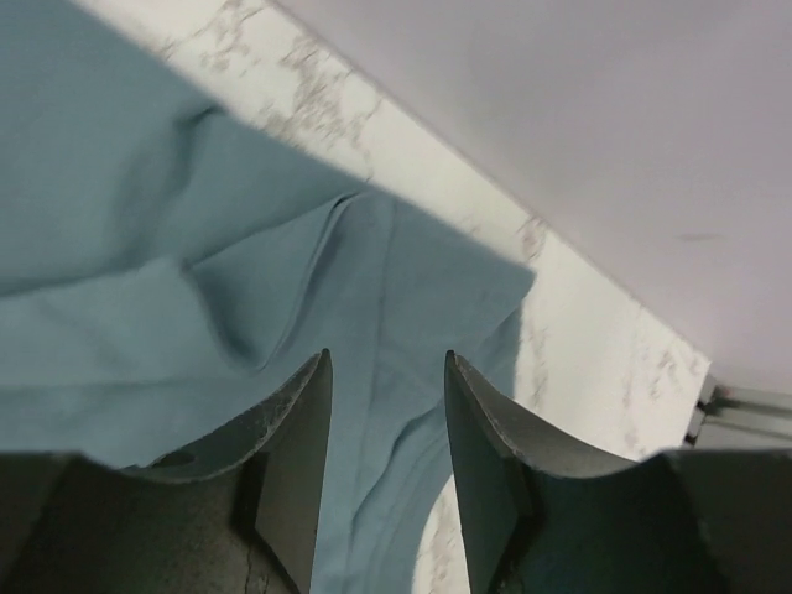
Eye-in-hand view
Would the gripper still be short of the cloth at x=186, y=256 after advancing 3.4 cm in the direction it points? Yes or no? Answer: yes
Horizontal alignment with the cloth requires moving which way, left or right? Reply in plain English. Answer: Should be left.
